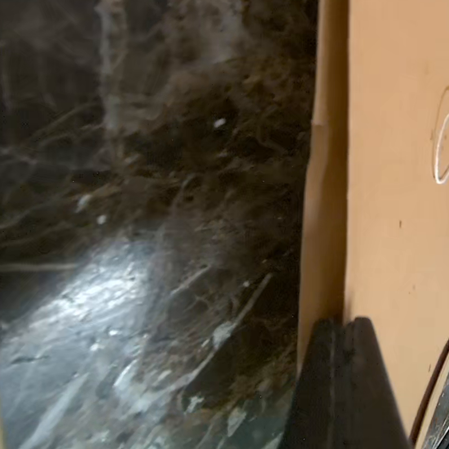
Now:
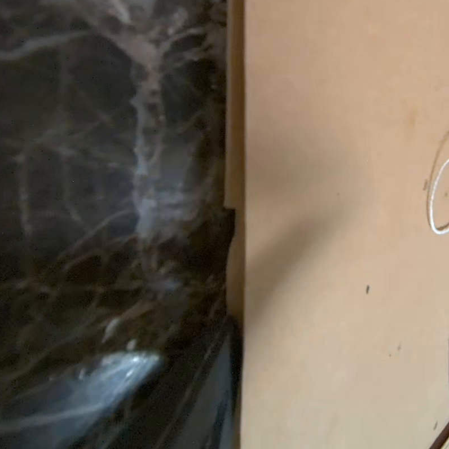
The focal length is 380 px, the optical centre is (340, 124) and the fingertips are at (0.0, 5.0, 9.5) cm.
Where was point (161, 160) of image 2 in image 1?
[124, 63]
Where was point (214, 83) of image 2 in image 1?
[170, 1]
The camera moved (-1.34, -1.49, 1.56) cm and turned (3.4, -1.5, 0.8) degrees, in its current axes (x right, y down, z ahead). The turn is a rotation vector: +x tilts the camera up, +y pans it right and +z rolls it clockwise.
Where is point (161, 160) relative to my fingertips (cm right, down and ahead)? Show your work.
In image 1: (124, 63)
Lens distortion: small, but non-square pixels can throw off triangulation
Depth by eye ≈ 8.1 cm
Right of the camera = (x - centre x) × depth / focal length = (161 - 340) × 8.1 / 380 = -3.8 cm
Down from the camera = (y - centre y) × depth / focal length = (160 - 124) × 8.1 / 380 = 0.8 cm
From the fingertips = (right, down, depth) - fingertips = (-3.8, 0.8, 8.1) - (0.0, 5.0, 9.5) = (-3.8, -4.2, -1.4) cm
Is that point where the fingertips would close? no
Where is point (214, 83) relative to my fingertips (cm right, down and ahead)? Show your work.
In image 1: (170, 1)
Lens distortion: small, but non-square pixels can throw off triangulation
Depth by eye ≈ 8.8 cm
Right of the camera = (x - centre x) × depth / focal length = (214 - 340) × 8.8 / 380 = -2.9 cm
Down from the camera = (y - centre y) × depth / focal length = (83 - 124) × 8.8 / 380 = -0.9 cm
From the fingertips = (right, down, depth) - fingertips = (-2.9, -0.9, 8.8) - (0.0, 5.0, 9.5) = (-2.9, -5.9, -0.7) cm
Is that point where the fingertips would close? no
